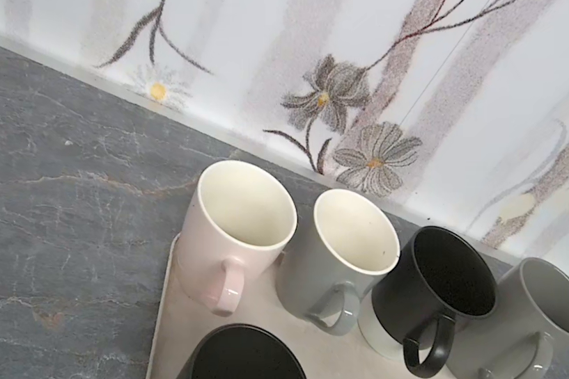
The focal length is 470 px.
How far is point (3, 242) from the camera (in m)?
0.371
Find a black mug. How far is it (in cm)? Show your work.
Position in the image: (453, 280)
Opposite edges: (393, 339), (473, 249)
Apparent size = √((473 - 393)² + (339 - 249)²) = 120 px
Physical size ≈ 10.4 cm
Distance = focal length · physical size / apparent size = 470 · 10.4 / 120 = 40.7 cm
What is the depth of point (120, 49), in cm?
53.1
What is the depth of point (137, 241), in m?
0.419
